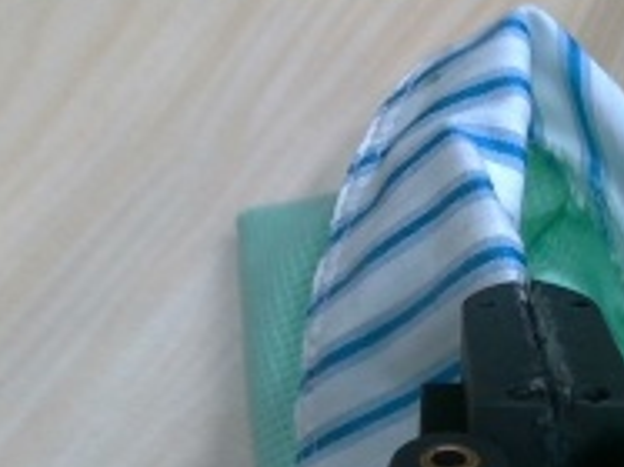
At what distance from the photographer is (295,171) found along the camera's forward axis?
221mm

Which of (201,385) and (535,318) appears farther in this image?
(201,385)

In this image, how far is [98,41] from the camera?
9.67 inches

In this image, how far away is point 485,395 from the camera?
0.077 m

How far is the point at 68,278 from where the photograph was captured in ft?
0.670

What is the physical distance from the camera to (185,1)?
0.837ft

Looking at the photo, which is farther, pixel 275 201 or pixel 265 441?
pixel 275 201

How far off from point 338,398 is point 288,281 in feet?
0.178

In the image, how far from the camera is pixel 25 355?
194 millimetres

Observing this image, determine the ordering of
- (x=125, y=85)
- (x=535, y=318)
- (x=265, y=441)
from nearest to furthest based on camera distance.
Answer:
(x=535, y=318) < (x=265, y=441) < (x=125, y=85)

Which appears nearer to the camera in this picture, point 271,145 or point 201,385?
point 201,385

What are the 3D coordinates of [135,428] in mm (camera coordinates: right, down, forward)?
(-42, 48, 183)

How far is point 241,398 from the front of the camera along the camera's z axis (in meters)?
0.187

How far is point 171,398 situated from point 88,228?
55 millimetres

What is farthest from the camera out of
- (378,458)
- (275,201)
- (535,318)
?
(275,201)

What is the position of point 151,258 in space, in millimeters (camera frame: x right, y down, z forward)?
(-41, 7, 207)

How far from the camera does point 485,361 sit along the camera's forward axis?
0.084 metres

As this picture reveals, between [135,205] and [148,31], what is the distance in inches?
2.53

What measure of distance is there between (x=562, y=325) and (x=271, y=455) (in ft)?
0.348

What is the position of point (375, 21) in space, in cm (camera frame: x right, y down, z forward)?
(2.3, -7.1, 25.3)

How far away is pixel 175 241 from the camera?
0.209m

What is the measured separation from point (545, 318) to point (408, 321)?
0.044 meters

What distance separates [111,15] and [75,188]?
2.57 inches
